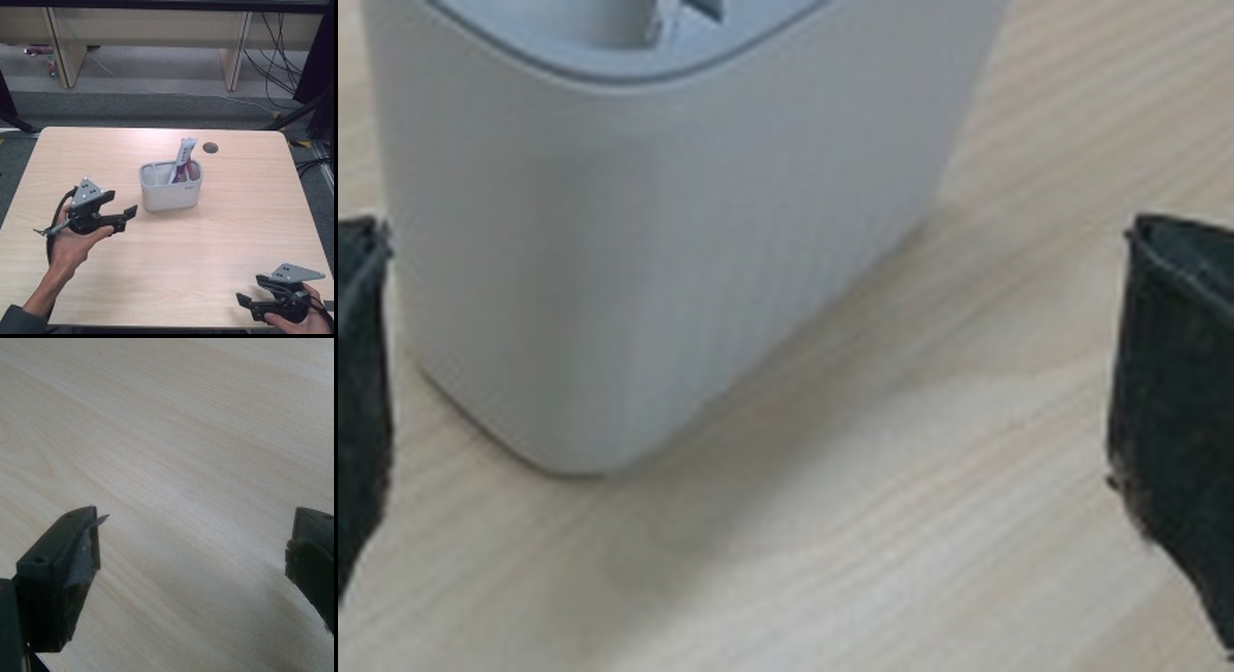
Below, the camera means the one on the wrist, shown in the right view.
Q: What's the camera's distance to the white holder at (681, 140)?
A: 186 mm
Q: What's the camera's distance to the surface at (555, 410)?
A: 237 mm
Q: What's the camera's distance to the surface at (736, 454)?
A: 271 mm
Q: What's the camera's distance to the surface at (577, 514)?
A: 254 mm
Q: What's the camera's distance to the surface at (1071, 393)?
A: 301 mm
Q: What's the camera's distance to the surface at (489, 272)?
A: 216 mm
